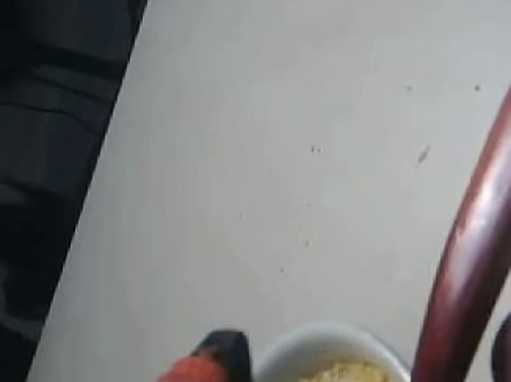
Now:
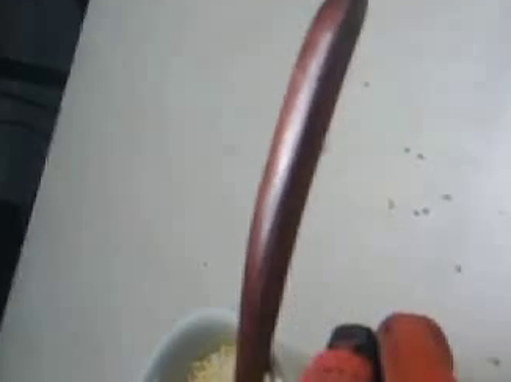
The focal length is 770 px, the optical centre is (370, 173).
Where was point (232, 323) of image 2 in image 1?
[358, 344]
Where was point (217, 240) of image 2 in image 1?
[295, 245]
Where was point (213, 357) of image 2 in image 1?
[325, 375]
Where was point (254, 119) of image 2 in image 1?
[341, 121]
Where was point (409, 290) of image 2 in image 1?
out of view
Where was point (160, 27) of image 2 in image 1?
[232, 22]
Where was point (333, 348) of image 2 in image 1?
on the gripper
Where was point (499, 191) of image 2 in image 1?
out of view
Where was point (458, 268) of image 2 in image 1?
out of view
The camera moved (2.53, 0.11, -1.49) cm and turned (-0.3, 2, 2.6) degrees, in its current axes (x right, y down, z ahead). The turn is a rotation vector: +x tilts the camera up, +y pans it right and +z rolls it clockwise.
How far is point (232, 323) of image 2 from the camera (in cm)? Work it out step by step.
In image 1: (358, 344)
Lens distortion: small
With the camera's turn undone = (358, 344) rotated by (0.3, -2, -2.6) degrees = (339, 341)
Disparity in x = 339 - 232 = 107 px
Pixels from centre = 339 - 370 = -31 px
Depth = (focal length · move right - pixels from centre · move ahead) / disparity = (770 · 2.53 - (-31) · (-1.49)) / 107 = (1948.1 - 46.19) / 107 = 1901.91 / 107 = 17.8 cm
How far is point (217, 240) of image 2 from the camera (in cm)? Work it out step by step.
In image 1: (295, 245)
Lens distortion: small
With the camera's turn undone = (295, 245) rotated by (0.3, -2, -2.6) degrees = (271, 245)
Disparity in x = 271 - 217 = 54 px
Pixels from centre = 271 - 370 = -99 px
Depth = (focal length · move right - pixels from centre · move ahead) / disparity = (770 · 2.53 - (-99) · (-1.49)) / 54 = (1948.1 - 147.51) / 54 = 1800.59 / 54 = 33.3 cm
